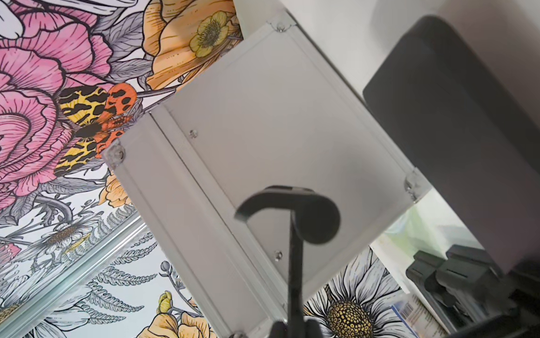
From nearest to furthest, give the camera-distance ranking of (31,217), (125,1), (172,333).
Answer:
(125,1), (31,217), (172,333)

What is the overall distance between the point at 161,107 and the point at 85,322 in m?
0.69

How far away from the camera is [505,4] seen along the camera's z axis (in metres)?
0.08

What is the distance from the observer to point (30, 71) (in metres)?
0.27

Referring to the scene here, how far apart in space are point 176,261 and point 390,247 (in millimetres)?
353

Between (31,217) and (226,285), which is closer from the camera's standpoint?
(226,285)

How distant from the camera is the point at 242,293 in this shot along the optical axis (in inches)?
7.83

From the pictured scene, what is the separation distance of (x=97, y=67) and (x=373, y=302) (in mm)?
648

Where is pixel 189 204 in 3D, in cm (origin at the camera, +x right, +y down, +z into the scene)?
(-5.1, 2.1, 21.0)

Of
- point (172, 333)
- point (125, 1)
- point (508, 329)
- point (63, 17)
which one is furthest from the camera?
point (172, 333)

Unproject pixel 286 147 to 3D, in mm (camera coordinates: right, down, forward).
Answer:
(12, -13, 209)

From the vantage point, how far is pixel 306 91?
213 millimetres

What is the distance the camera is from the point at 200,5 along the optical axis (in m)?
0.32

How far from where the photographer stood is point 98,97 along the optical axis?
340mm

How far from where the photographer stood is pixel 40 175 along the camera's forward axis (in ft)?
1.28

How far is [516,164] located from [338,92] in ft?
0.45

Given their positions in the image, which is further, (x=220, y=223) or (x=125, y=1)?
(x=125, y=1)

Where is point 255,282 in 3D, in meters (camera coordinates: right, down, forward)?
(-0.008, 0.065, 0.199)

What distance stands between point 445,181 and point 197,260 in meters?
0.15

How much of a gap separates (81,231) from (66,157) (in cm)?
25.5

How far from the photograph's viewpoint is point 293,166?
20.6 centimetres

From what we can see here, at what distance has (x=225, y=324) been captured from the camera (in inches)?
7.81
